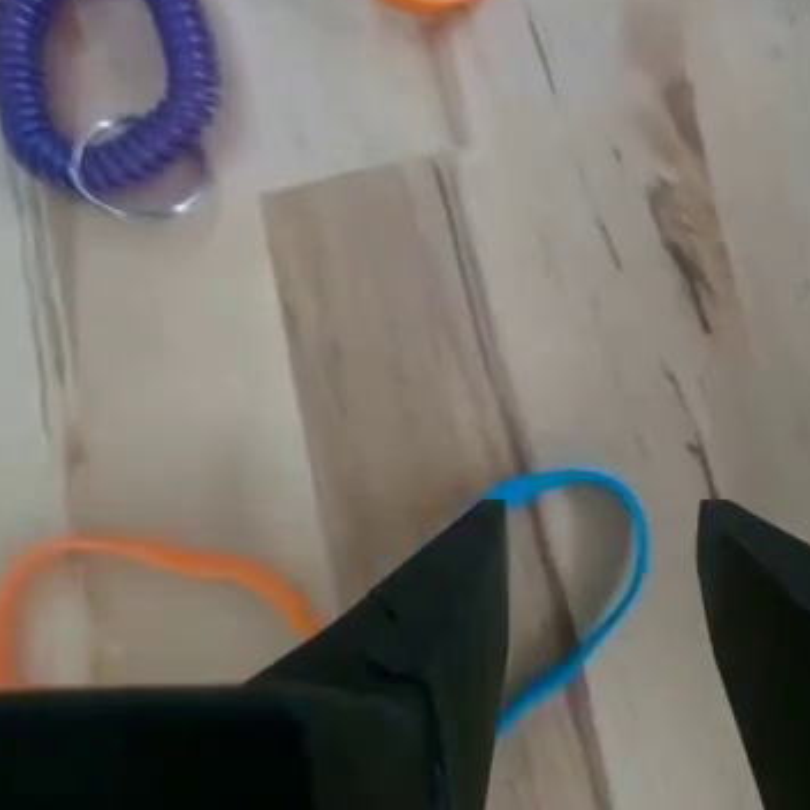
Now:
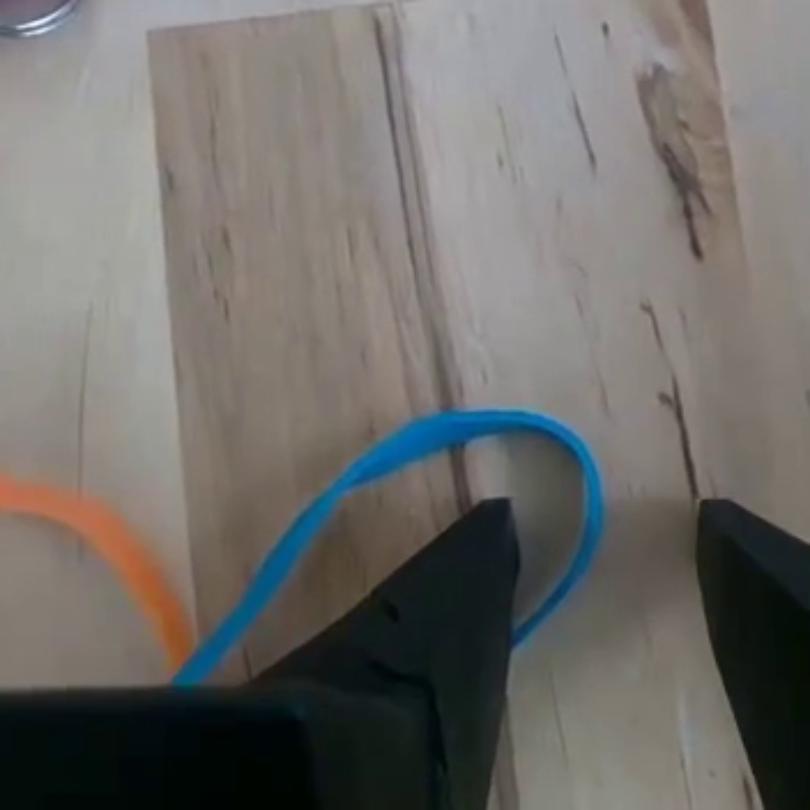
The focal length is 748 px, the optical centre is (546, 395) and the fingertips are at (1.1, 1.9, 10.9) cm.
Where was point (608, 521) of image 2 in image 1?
[654, 544]
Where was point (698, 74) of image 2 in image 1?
[696, 185]
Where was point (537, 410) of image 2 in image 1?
[592, 467]
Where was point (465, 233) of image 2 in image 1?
[522, 331]
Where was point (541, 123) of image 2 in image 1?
[574, 236]
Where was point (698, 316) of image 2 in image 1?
[712, 380]
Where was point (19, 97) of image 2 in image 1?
[169, 260]
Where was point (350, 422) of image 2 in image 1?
[446, 485]
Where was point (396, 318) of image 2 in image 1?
[474, 402]
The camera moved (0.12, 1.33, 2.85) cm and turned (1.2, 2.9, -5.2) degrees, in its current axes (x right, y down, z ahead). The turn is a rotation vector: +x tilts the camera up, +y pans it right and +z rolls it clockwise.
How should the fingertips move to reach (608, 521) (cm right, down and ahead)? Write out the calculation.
Match in image 1: (654, 544)
Lens distortion: small
Corrected for the turn = (654, 544) rotated by (-1.2, -2.9, 5.2) degrees = (601, 567)
Disparity in y = 567 - 521 = 46 px
Pixels from centre = 567 - 395 = 172 px
Depth = (focal length · move down - pixels from centre · move ahead) / disparity = (748 · 1.33 - 172 · 2.85) / 46 = (994.84 - 490.2) / 46 = 504.64 / 46 = 11.0 cm
Right of the camera = (x - centre x) · depth / focal length = (608 - 546) · 11.0 / 748 = 0.9 cm
Down from the camera = (y - centre y) · depth / focal length = (521 - 395) · 11.0 / 748 = 1.9 cm
From the fingertips = (right, down, depth) - fingertips = (0.9, 1.9, 11.0) - (1.1, 1.9, 10.9) = (-0.2, 0.0, 0.1) cm
Between the fingers? yes
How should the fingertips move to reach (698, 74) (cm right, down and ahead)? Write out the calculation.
Match in image 1: (696, 185)
Lens distortion: small
Corrected for the turn = (696, 185) rotated by (-1.2, -2.9, 5.2) degrees = (674, 216)
Disparity in y = 216 - 74 = 142 px
Pixels from centre = 216 - 395 = -179 px
Depth = (focal length · move down - pixels from centre · move ahead) / disparity = (748 · 1.33 - (-179) · 2.85) / 142 = (994.84 - (-510.15)) / 142 = 1504.99 / 142 = 10.6 cm
Right of the camera = (x - centre x) · depth / focal length = (698 - 546) · 10.6 / 748 = 2.2 cm
Down from the camera = (y - centre y) · depth / focal length = (74 - 395) · 10.6 / 748 = -4.5 cm
From the fingertips = (right, down, depth) - fingertips = (2.2, -4.5, 10.6) - (1.1, 1.9, 10.9) = (1.1, -6.4, -0.3) cm
Between the fingers? no
